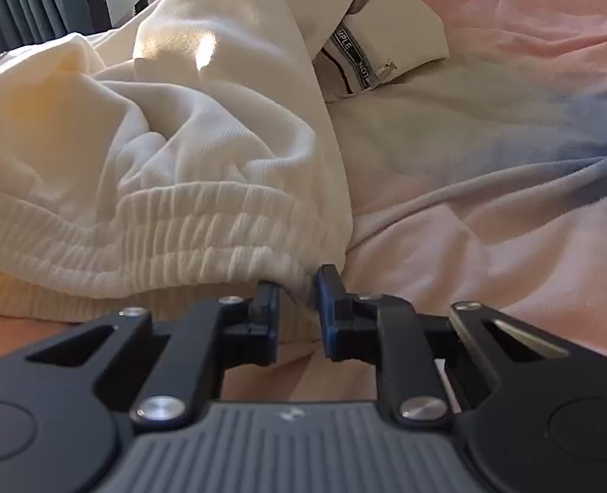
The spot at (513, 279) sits 7.3 inches from the camera.
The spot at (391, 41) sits 12.5 inches from the camera.
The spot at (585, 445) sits 2.0 inches from the camera.
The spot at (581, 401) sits 2.3 inches from the camera.
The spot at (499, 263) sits 7.6 inches from the camera.
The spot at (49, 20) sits 55.0 inches from the camera.
